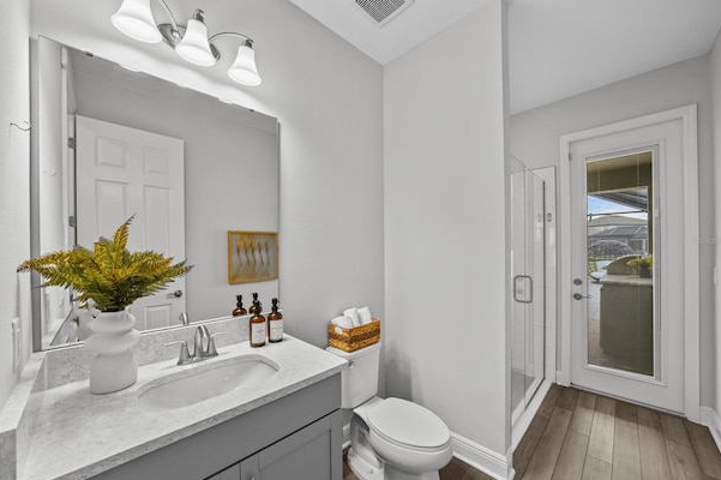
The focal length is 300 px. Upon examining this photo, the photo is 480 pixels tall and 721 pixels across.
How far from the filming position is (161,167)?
1.20 metres

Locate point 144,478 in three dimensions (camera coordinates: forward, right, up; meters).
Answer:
(0.72, -0.52, -0.58)

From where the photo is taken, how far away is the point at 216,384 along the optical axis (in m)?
1.18

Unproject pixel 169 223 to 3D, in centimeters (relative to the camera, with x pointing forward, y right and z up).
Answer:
(122, -78, 7)

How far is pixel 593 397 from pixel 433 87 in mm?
2781

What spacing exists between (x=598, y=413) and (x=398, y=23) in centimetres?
309

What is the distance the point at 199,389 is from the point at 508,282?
1546mm

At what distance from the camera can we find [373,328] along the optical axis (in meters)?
1.80

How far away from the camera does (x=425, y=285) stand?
2.01 m

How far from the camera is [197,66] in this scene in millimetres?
1314

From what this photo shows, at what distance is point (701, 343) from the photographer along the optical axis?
2.20 meters

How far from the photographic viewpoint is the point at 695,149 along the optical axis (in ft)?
7.28

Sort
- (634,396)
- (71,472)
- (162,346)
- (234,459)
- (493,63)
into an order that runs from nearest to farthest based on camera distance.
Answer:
(71,472)
(234,459)
(162,346)
(493,63)
(634,396)

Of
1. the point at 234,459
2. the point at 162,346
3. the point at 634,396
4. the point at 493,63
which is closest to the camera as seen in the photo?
the point at 234,459

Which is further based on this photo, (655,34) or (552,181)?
(552,181)

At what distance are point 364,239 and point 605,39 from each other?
2.07 meters

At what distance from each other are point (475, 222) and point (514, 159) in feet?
2.04

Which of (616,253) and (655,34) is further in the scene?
(616,253)

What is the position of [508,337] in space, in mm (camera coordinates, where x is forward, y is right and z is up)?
(1682, 804, -536)

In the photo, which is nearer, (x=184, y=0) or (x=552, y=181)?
(x=184, y=0)

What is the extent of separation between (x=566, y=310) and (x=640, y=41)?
2057 mm

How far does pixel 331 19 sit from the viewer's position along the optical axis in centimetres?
182

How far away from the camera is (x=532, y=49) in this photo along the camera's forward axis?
2.17 m
